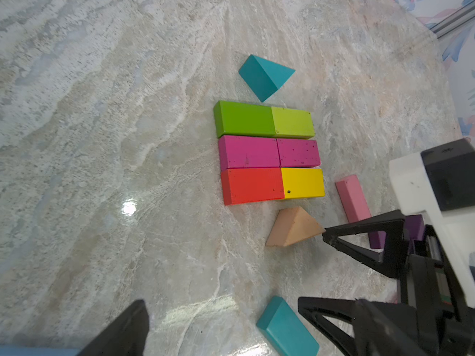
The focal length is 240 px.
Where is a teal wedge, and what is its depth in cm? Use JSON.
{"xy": [264, 76], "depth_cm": 24.4}
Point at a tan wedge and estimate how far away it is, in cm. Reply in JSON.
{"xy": [292, 229], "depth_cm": 21.8}
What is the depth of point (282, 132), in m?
0.254
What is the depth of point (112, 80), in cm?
18.9
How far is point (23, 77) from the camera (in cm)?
16.0
